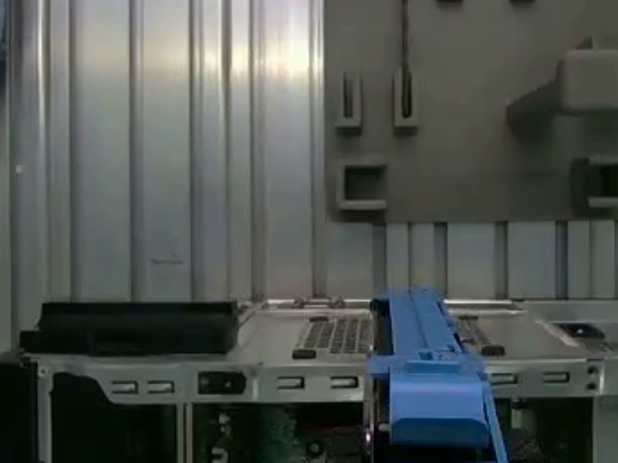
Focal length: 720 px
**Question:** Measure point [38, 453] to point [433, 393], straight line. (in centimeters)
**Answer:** I get 23.6 centimeters.

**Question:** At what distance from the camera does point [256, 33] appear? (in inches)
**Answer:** Somewhere near 18.4 inches.

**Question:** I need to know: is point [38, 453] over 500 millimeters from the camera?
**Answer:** no

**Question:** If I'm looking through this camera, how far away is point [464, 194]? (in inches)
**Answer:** It's roughly 17.9 inches from the lens.

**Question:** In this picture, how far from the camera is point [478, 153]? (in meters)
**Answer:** That's 0.452 meters.

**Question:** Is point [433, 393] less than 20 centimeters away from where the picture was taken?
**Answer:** yes

